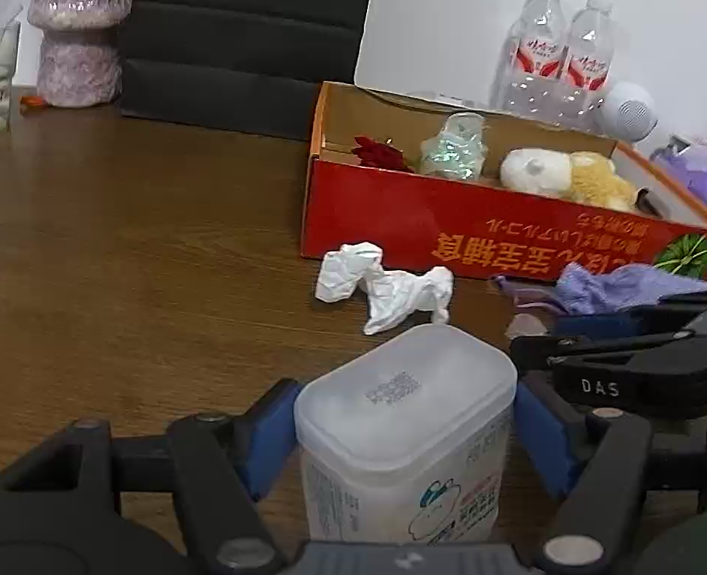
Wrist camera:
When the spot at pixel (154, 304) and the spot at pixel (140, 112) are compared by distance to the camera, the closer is the spot at pixel (154, 304).
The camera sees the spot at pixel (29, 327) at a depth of 11 inches.
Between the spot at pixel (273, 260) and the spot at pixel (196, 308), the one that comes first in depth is the spot at pixel (196, 308).
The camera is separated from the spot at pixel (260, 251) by 15 inches.
